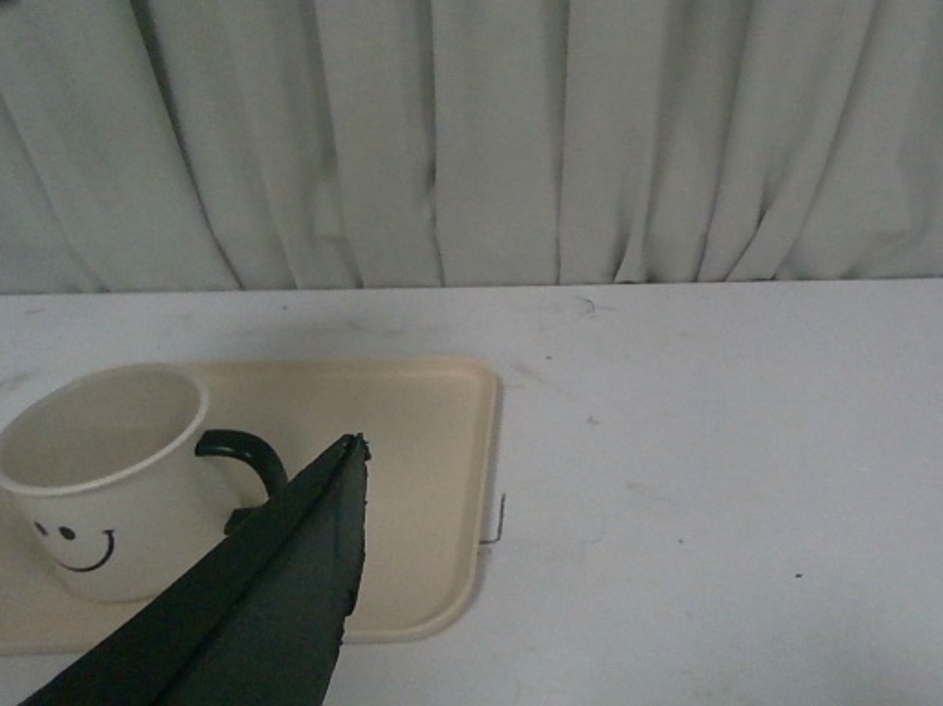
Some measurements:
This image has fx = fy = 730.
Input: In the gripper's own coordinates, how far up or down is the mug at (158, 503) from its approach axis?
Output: Down by 7.9 in
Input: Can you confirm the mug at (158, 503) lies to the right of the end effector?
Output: No
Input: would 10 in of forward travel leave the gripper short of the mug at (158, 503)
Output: No
